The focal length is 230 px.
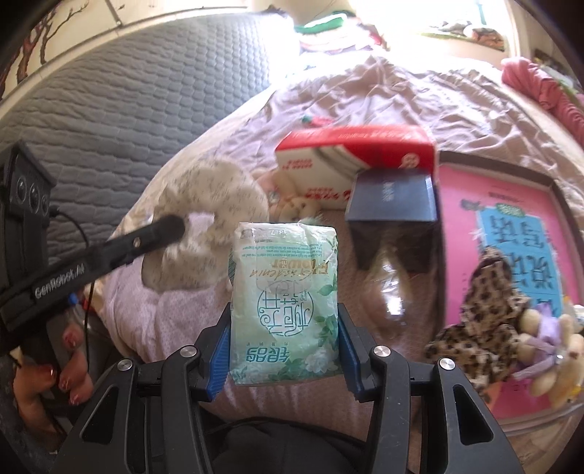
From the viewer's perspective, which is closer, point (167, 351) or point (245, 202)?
point (245, 202)

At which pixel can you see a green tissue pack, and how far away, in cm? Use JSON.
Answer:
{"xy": [285, 309], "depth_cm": 9.3}

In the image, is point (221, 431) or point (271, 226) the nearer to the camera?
point (271, 226)

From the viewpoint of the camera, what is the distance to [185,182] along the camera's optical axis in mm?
137

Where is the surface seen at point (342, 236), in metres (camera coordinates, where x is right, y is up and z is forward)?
(0.059, 0.014, 0.239)

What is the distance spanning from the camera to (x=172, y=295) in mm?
251

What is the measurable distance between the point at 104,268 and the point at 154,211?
7.1cm

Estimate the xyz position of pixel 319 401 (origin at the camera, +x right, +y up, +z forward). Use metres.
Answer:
(0.026, -0.123, 0.152)

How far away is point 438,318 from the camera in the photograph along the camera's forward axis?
0.145 m

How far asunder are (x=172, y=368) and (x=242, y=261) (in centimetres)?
5.3

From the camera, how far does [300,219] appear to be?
23.5cm

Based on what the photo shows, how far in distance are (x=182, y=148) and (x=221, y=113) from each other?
0.804ft

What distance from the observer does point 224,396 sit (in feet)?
0.591

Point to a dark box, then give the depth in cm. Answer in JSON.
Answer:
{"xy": [392, 196], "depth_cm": 17.0}

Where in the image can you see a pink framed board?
(510, 233)

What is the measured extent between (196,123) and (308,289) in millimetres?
775

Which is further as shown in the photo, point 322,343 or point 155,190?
point 155,190

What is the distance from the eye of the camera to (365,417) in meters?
0.131

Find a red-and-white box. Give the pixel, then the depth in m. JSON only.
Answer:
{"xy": [353, 156], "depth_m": 0.205}

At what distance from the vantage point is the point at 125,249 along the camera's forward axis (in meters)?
0.106

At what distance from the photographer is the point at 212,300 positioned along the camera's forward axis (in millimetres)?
234
